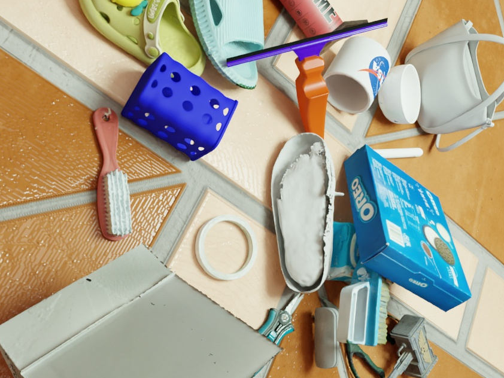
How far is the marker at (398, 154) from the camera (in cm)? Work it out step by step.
Edge pixels: (377, 153), (423, 151)
Physical size parallel to the image plane ~ 8.4 cm
Apparent size = sqrt((423 - 377)**2 + (153 - 151)**2) = 46 px
Focal length ~ 550 px
Distance from the camera = focal length * physical size / apparent size = 550 * 8.4 / 46 = 100.4 cm
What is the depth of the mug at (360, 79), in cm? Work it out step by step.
Edge pixels: (377, 42), (336, 108)
Physical size parallel to the image plane ~ 13.2 cm
Apparent size = sqrt((377 - 336)**2 + (108 - 42)**2) = 78 px
Distance from the camera = focal length * physical size / apparent size = 550 * 13.2 / 78 = 93.1 cm
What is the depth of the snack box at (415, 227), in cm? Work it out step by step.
Edge pixels: (369, 146), (420, 297)
Physical size parallel to the image plane ~ 25.7 cm
Apparent size = sqrt((420 - 369)**2 + (297 - 146)**2) = 159 px
Distance from the camera = focal length * physical size / apparent size = 550 * 25.7 / 159 = 88.9 cm
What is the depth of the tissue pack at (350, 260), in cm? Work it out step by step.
Edge pixels: (350, 228), (350, 283)
Physical size parallel to the image plane ~ 9.0 cm
Apparent size = 283 - 228 = 55 px
Distance from the camera = focal length * physical size / apparent size = 550 * 9.0 / 55 = 90.0 cm
